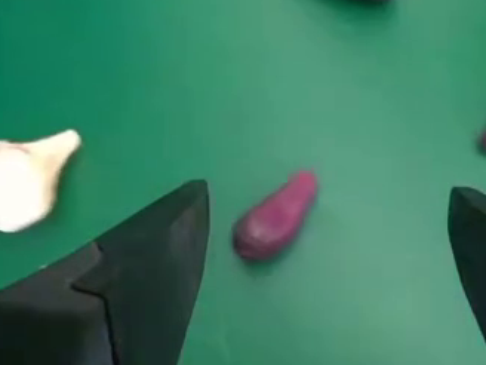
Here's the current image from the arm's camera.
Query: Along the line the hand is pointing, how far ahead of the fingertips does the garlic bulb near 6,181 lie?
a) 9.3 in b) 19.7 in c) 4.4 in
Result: c
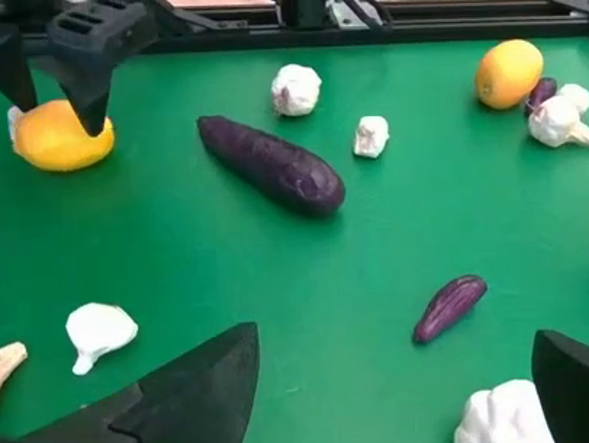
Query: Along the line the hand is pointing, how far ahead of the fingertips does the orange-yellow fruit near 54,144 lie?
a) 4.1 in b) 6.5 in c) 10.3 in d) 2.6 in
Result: c
